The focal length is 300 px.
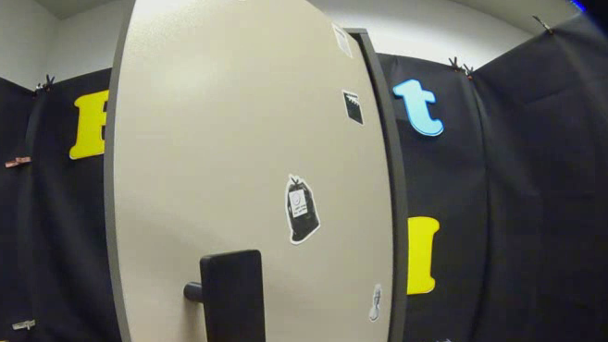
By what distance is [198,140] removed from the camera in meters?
0.139

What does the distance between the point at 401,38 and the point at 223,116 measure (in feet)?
4.269

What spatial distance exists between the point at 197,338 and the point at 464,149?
1133 millimetres

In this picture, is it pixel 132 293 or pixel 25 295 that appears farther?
pixel 25 295

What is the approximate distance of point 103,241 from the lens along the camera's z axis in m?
0.743

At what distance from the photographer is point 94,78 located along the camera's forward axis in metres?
0.850

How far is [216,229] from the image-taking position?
5.33 inches

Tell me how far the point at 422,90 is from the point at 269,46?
39.66 inches

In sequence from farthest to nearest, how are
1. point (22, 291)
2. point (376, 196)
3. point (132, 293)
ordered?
point (22, 291)
point (376, 196)
point (132, 293)

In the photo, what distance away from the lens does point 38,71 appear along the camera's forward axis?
2.740 feet

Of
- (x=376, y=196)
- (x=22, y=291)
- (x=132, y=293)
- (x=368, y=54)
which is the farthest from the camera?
(x=22, y=291)

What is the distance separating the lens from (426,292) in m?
0.881

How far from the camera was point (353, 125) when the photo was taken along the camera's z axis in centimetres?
31.7

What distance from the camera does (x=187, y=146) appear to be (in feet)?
0.435

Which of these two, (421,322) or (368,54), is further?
(421,322)

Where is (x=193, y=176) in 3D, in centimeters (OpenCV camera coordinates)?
(-5.1, 0.2, 13.2)

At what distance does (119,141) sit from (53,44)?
1.473 meters

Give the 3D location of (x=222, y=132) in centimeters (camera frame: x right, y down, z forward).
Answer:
(-4.2, -2.4, 15.4)

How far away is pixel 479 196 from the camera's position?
3.192ft

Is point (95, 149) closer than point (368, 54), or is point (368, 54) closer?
point (368, 54)

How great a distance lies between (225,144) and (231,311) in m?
0.096

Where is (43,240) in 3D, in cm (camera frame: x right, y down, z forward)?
(-84.2, 21.2, 67.0)

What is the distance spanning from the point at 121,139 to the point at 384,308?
0.353 meters
